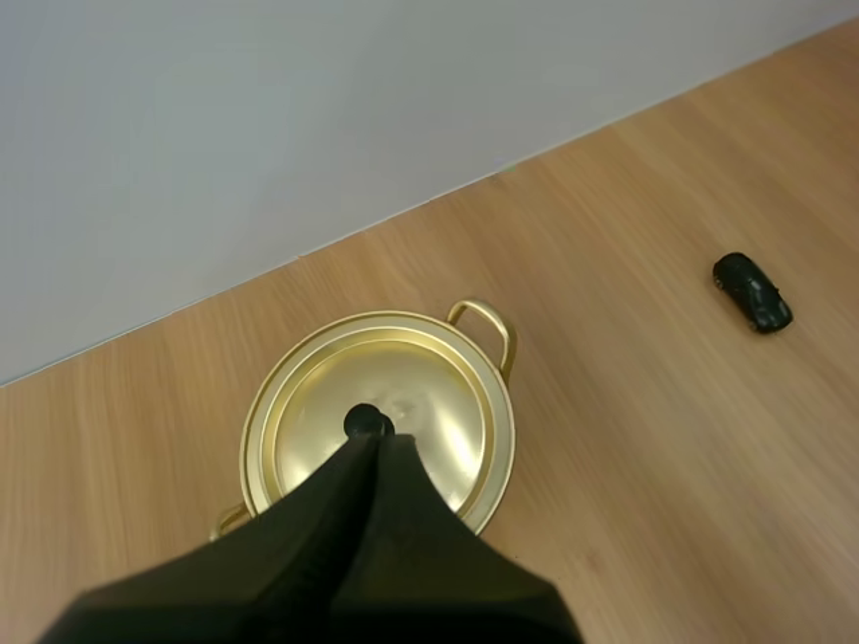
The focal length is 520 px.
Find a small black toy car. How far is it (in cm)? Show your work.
Position in the image: (752, 290)
Endpoints: (722, 256), (782, 329)
Apparent span = √((782 - 722)² + (329 - 256)²) = 94 px
Physical span ≈ 6.7 cm
Depth = focal length × physical span / apparent span = 520 × 6.7 / 94 = 37.1 cm
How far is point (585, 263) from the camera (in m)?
0.434
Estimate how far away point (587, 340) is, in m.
0.401
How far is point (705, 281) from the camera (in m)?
0.413
